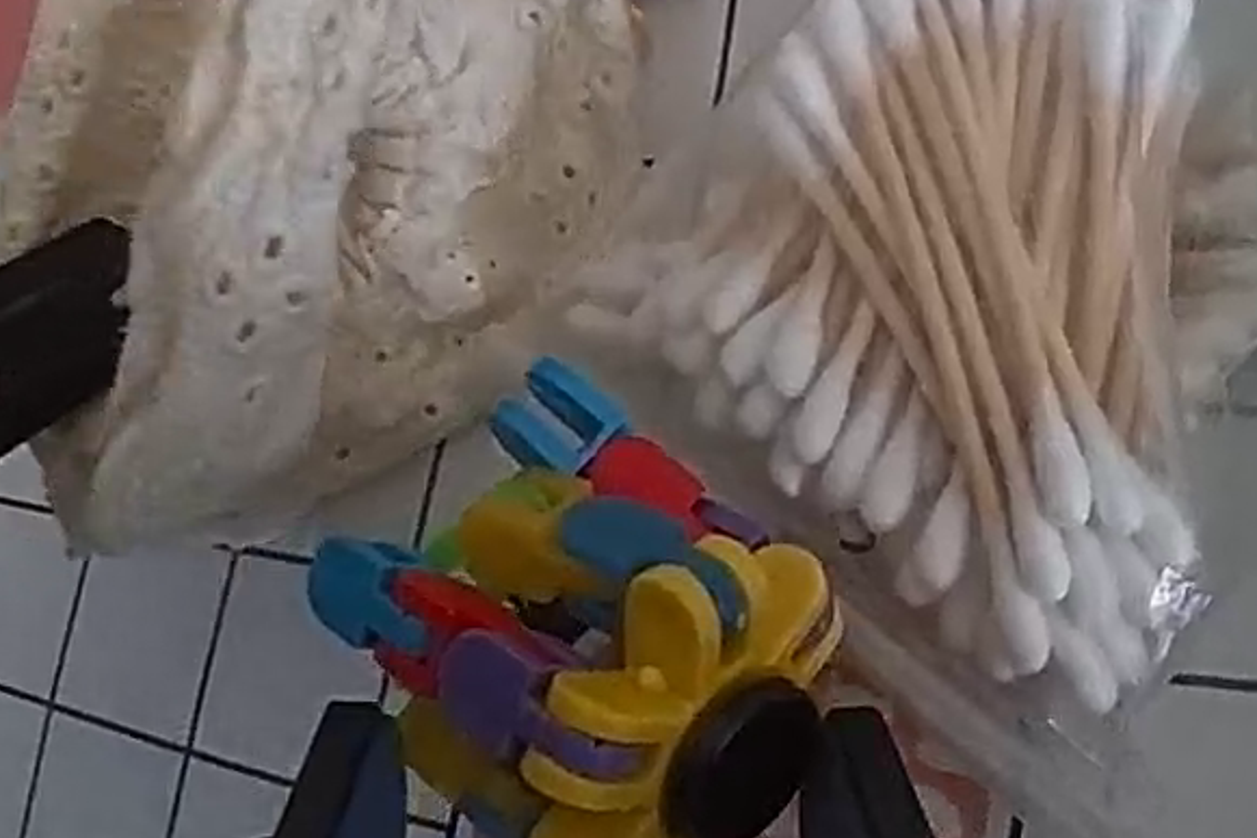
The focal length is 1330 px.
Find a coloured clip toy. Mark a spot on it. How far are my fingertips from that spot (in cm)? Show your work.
Where the fingertips would meet: pixel (592, 756), depth ~ 12.9 cm
Coloured clip toy: pixel (604, 657), depth ~ 10.9 cm
Ahead = object depth - fingertip depth = 10.9 - 12.9 = -2.0 cm
Right of the fingertips ~ 0.1 cm
Down from the fingertips ~ -1.4 cm
Straight-line distance = sqrt(ahead**2 + right**2 + down**2) = sqrt((-2.0)**2 + 0.1**2 + (-1.4)**2) = 2.4 cm
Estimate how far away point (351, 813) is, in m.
0.099
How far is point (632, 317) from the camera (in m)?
0.135
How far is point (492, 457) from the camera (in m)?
0.164
